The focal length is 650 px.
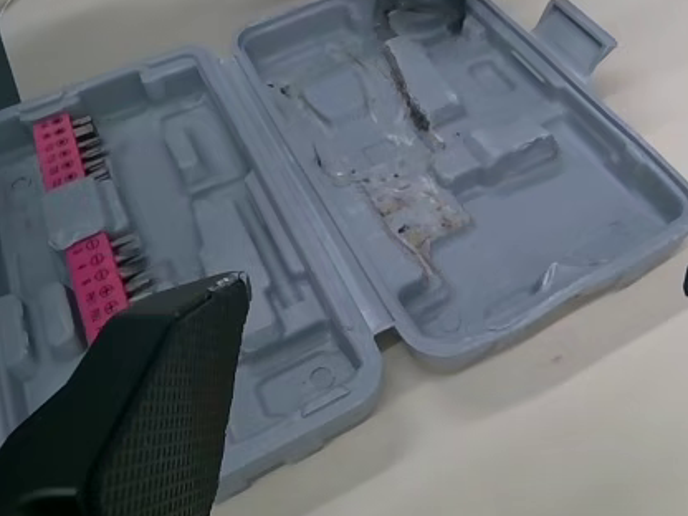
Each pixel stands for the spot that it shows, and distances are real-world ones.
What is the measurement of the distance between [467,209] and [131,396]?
19.9cm

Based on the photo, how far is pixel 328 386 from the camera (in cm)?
21.2

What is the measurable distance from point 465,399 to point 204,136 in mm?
161

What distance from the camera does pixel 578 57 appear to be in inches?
10.57

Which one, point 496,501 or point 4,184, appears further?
point 4,184

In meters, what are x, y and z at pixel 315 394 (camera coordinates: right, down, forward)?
(-0.009, 0.042, 0.210)

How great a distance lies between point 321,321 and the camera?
226 millimetres

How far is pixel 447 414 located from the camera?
8.26 inches

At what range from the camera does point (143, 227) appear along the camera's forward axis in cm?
26.7

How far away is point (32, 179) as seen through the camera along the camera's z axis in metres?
0.295

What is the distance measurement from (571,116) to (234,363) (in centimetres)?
21.1

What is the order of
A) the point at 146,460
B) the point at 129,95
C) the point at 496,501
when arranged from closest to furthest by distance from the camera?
the point at 146,460 → the point at 496,501 → the point at 129,95

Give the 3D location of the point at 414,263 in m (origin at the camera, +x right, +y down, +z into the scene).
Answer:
(0.026, 0.002, 0.234)

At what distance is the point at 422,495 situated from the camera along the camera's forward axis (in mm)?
197

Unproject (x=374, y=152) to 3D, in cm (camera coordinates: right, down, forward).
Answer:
(1.3, -4.5, 27.4)

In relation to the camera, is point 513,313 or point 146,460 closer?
point 146,460

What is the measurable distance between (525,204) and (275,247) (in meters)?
0.096

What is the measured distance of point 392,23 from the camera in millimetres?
316

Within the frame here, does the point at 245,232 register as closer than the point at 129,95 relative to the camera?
Yes

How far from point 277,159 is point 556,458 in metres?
0.157

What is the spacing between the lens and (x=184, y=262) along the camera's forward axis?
0.253 meters

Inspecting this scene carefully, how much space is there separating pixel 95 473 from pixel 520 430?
0.544 ft

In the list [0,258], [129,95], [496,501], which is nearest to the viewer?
[496,501]
